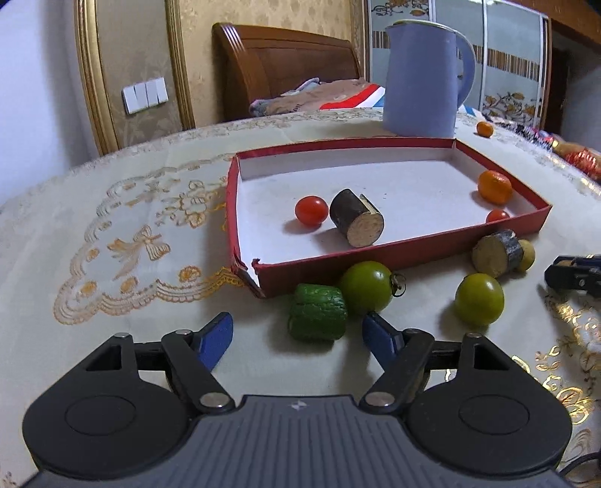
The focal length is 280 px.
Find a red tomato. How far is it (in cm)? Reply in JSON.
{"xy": [311, 209], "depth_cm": 23.3}
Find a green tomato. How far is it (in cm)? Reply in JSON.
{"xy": [479, 297], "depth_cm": 14.4}
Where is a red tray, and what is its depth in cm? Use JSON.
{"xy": [420, 182], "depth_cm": 30.4}
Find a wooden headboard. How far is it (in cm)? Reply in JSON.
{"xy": [268, 61], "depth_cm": 116.2}
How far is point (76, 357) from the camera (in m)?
0.14
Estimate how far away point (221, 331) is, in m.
0.12
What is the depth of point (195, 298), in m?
0.18
